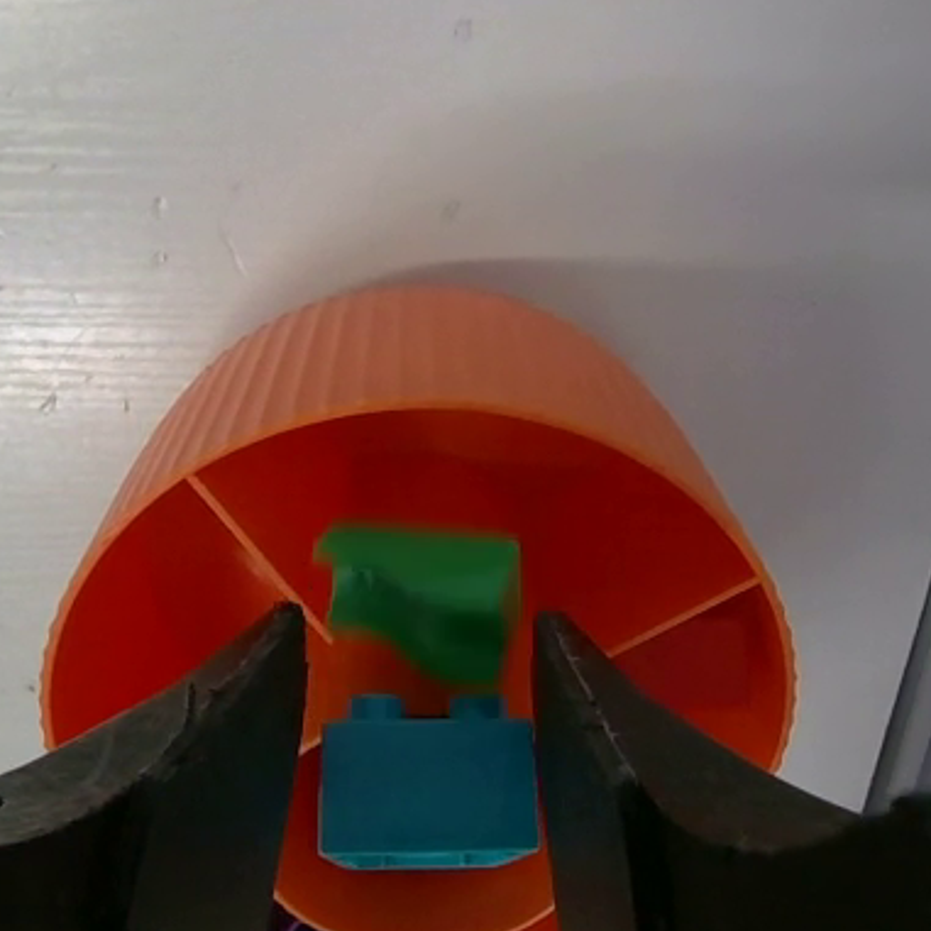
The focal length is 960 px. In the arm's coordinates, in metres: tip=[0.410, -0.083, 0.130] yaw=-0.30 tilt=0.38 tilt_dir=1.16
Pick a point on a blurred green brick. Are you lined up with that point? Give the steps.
Blurred green brick: at (426, 592)
Spot straight below the gripper: (415, 591)
Offset right in the image ≈ 0.002 m
Offset up in the image ≈ 0.001 m
Image right, in the arm's axes = (cos(yaw), sin(yaw)) = (cos(-0.30), sin(-0.30)) = (0.955, -0.296)
Image up, in the arm's axes = (-sin(yaw), cos(yaw)) = (0.296, 0.955)
Move = offset right × image right + offset up × image up = 0.002 × (0.955, -0.296) + 0.001 × (0.296, 0.955) = (0.002, 0.000) m
Target = tip + move = (0.410, -0.083) + (0.002, 0.000) = (0.412, -0.083) m
Distance to move = √(0.002² + 0.000²) = 0.002 m
Lined up (within 0.02 m)? 0.002 < 0.02, so yes
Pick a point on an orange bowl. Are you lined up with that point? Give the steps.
Orange bowl: at (284, 392)
Spot straight below the gripper: (415, 591)
Offset right in the image ≈ -0.022 m
Offset up in the image ≈ 0.026 m
Image right, in the arm's axes = (cos(yaw), sin(yaw)) = (cos(-0.30), sin(-0.30)) = (0.955, -0.296)
Image up, in the arm's axes = (-sin(yaw), cos(yaw)) = (0.296, 0.955)
Move = offset right × image right + offset up × image up = -0.022 × (0.955, -0.296) + 0.026 × (0.296, 0.955) = (-0.013, 0.031) m
Target = tip + move = (0.410, -0.083) + (-0.013, 0.031) = (0.397, -0.052) m
Distance to move = √((-0.013)² + 0.031²) = 0.034 m
Lined up (within 0.02 m)? 0.034 ≥ 0.02, so no
